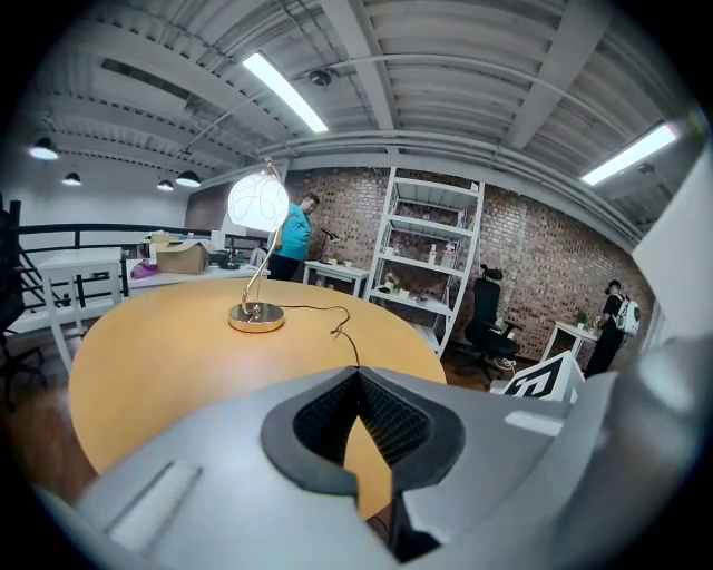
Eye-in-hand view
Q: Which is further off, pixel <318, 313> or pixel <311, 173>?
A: pixel <311, 173>
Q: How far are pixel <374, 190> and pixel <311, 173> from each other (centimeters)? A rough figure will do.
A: about 128 centimetres
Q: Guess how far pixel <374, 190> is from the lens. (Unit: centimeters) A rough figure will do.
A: about 234 centimetres
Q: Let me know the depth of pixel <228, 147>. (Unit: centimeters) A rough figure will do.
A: about 258 centimetres
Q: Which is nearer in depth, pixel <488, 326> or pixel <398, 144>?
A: pixel <488, 326>
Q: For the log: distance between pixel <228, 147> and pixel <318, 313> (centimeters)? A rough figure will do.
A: about 460 centimetres
